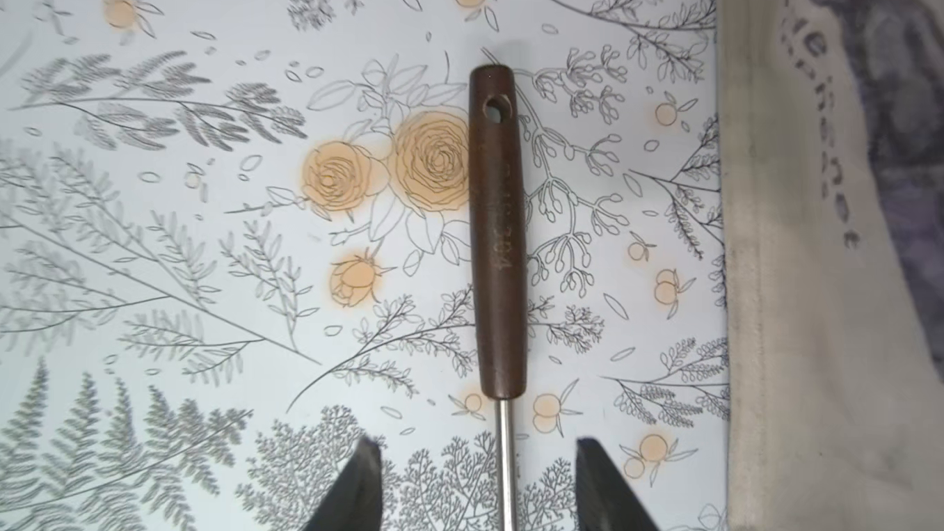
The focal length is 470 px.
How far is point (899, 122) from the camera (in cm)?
10.9
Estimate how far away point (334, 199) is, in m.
0.19
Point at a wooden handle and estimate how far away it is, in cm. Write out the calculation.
Location: (495, 133)
Edge pixels: (471, 233), (524, 231)
Span in pixels = sqrt((524 - 471)^2 + (233 - 231)^2) = 53 px
Physical span: about 2.0 cm
Distance from the camera = focal length * physical span / span in pixels = 470 * 2.0 / 53 = 17.7 cm
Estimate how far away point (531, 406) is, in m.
0.19
